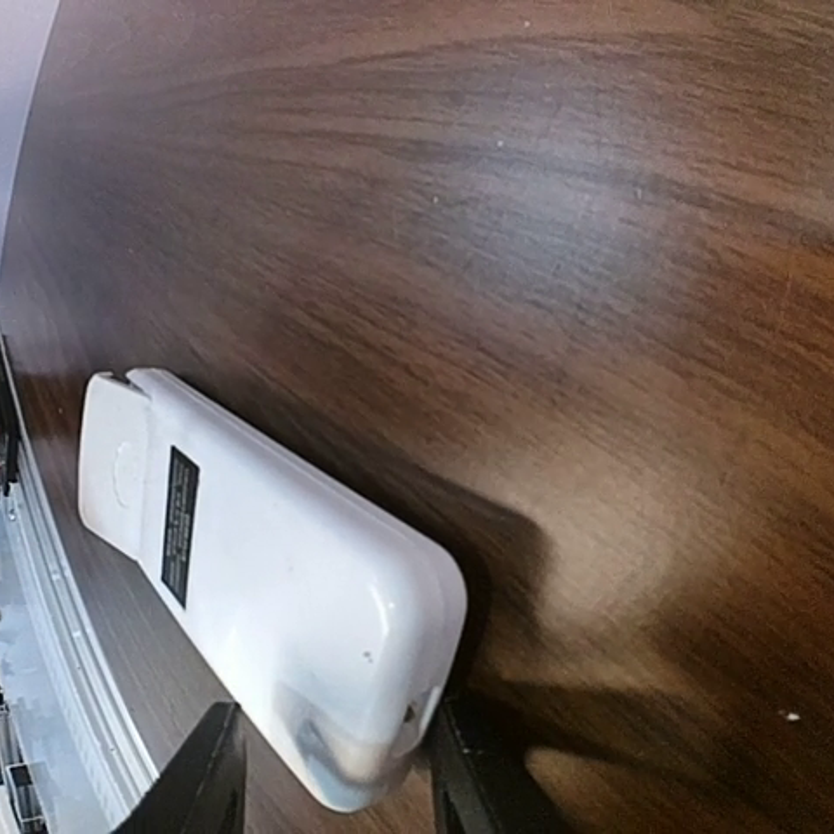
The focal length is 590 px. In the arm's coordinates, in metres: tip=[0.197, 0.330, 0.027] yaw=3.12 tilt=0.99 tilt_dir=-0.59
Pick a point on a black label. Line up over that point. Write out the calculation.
Black label: at (185, 469)
Spot straight below the gripper: (339, 729)
Gap right in the image ~ -0.048 m
Gap up in the image ~ 0.044 m
Image right, in the arm's axes = (cos(yaw), sin(yaw)) = (cos(3.12), sin(3.12)) = (-1.000, 0.022)
Image up, in the arm's axes = (-sin(yaw), cos(yaw)) = (-0.022, -1.000)
Move = gap right * image right + gap up * image up = -0.048 * (-1.000, 0.022) + 0.044 * (-0.022, -1.000) = (0.047, -0.045) m
Goal = tip + move = (0.197, 0.330) + (0.047, -0.045) = (0.244, 0.285) m
Length of the move = sqrt(0.047**2 + (-0.045)**2) = 0.065 m
Lined up before the move (within 0.02 m)? 0.065 >= 0.02, so no
